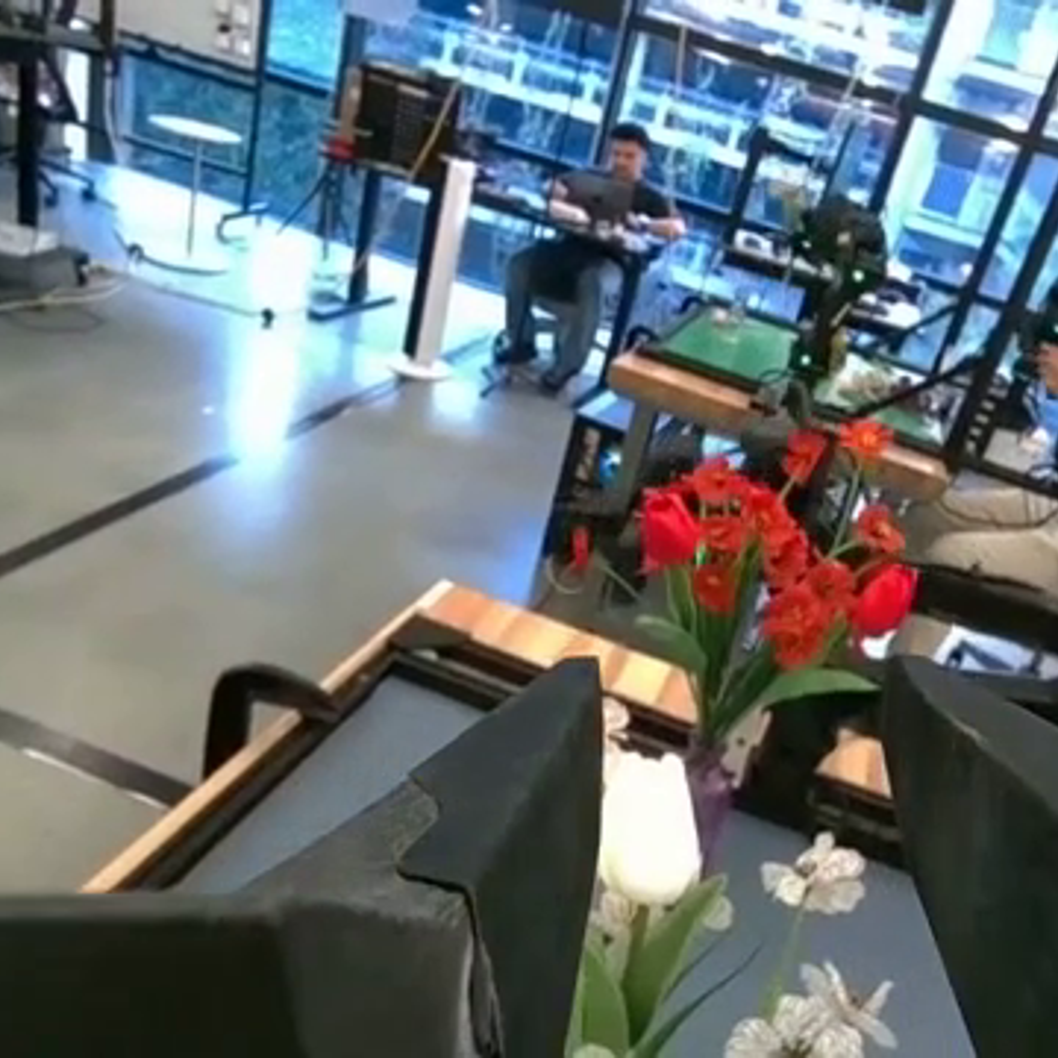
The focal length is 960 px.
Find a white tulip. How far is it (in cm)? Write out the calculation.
Position in the image: (650, 833)
Edge pixels: (650, 759), (650, 906)
Span in the image = 906 − 759 = 147 px
Physical span ≈ 4.6 cm
Depth = focal length × physical span / span in the image = 960 × 4.6 / 147 = 30.0 cm
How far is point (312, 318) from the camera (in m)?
4.564
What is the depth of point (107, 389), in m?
3.267
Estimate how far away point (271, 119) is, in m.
4.746
